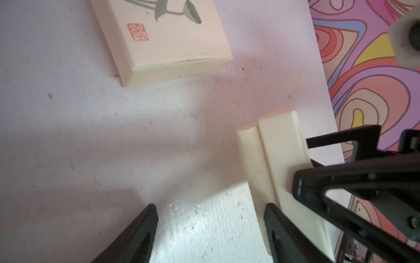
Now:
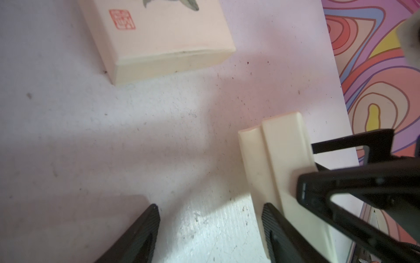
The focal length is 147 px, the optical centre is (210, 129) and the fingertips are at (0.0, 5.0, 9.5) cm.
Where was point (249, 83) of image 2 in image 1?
[244, 88]
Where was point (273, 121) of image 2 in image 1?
[270, 119]
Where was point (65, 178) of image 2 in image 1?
[80, 171]
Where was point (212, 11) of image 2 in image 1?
[213, 23]
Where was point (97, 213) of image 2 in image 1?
[107, 204]
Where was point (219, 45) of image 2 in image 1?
[219, 53]
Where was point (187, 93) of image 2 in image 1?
[188, 96]
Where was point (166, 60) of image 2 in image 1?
[173, 67]
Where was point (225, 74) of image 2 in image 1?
[222, 79]
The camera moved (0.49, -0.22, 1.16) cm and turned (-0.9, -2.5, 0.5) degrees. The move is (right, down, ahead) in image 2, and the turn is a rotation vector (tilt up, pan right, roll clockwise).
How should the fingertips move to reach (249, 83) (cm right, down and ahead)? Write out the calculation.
Match in image 1: (244, 88)
Lens distortion: small
With the camera's turn undone = (244, 88) rotated by (0.9, 2.5, -0.5) degrees = (251, 85)
Disparity in x = 251 − 249 = 2 px, too small to triangulate
Estimated depth ≈ 18.1 cm
Right of the camera ≈ 4.8 cm
Down from the camera ≈ -5.3 cm
From the fingertips = (right, down, depth) − fingertips = (4.8, -5.3, 18.1) − (0.0, 5.0, 9.5) = (4.8, -10.3, 8.6) cm
Between the fingers? no
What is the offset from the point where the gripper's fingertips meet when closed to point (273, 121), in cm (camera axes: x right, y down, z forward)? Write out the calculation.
Match in image 1: (270, 119)
Lens distortion: small
With the camera's turn undone = (270, 119) rotated by (0.9, 2.5, -0.5) degrees = (278, 116)
Disparity in x = 278 − 273 = 5 px, too small to triangulate
Estimated depth ≈ 9.5 cm
Right of the camera = (x − centre x) × depth / focal length = (273 − 210) × 9.5 / 147 = 4.1 cm
Down from the camera = (y − centre y) × depth / focal length = (121 − 129) × 9.5 / 147 = -0.5 cm
From the fingertips = (right, down, depth) − fingertips = (4.1, -0.5, 9.5) − (0.0, 5.0, 9.5) = (4.1, -5.5, 0.0) cm
Between the fingers? no
